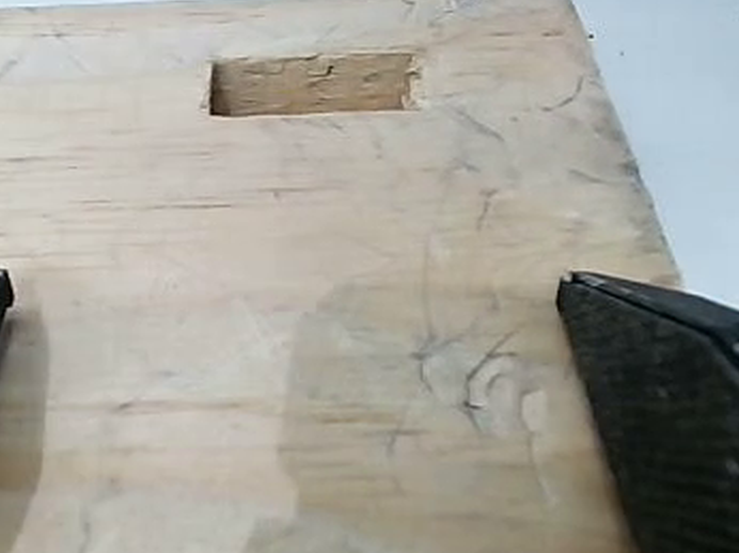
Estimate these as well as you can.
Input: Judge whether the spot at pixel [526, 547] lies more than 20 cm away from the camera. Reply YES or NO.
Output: NO
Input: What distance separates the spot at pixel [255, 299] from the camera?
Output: 10.5 cm
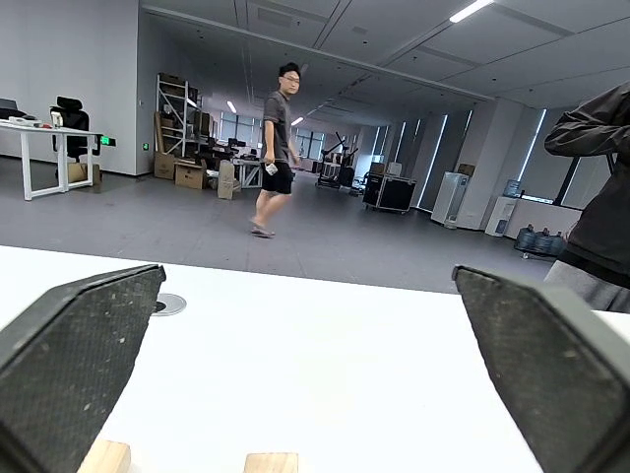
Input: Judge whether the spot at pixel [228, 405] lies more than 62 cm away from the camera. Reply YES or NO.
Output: NO
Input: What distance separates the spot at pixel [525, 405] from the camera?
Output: 6.9 cm
